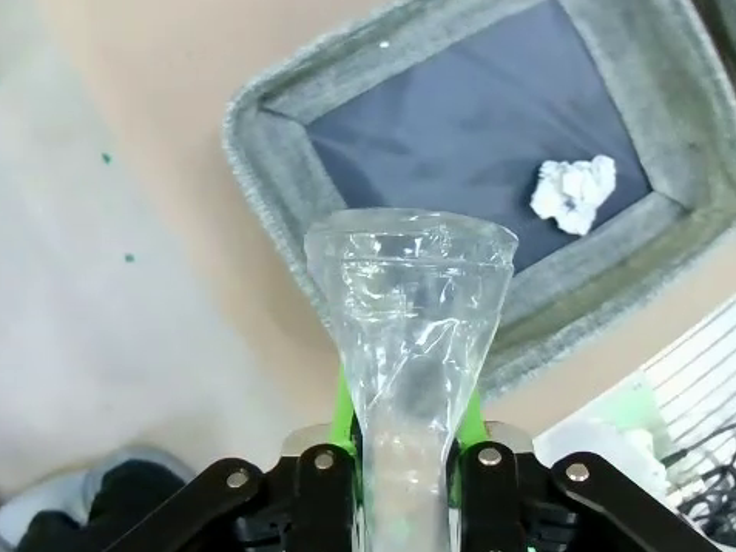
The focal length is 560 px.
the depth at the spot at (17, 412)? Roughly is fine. Close to 130 cm.
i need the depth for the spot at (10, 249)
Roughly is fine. About 121 cm from the camera.
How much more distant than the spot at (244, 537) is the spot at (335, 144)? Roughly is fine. About 26 cm further away.
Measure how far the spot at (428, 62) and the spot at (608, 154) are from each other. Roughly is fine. Best guess: 15 cm.
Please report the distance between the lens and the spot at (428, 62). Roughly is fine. Around 35 cm.
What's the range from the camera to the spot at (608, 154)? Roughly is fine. It's roughly 37 cm from the lens.
